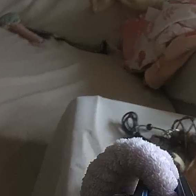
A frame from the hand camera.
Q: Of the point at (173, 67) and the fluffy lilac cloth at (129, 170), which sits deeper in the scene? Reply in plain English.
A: That would be the point at (173, 67).
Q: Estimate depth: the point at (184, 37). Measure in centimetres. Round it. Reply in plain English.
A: Around 68 centimetres.
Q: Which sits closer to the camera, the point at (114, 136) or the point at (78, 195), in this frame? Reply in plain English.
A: The point at (78, 195), it seems.
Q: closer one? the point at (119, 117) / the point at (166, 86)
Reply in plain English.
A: The point at (119, 117) sits closer.
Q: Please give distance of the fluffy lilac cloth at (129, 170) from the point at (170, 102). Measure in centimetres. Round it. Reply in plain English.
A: That's roughly 61 centimetres.
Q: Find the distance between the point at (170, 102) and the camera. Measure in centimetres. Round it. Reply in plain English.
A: About 70 centimetres from the camera.
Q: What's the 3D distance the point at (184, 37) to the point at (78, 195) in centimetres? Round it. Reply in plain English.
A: Best guess: 57 centimetres.
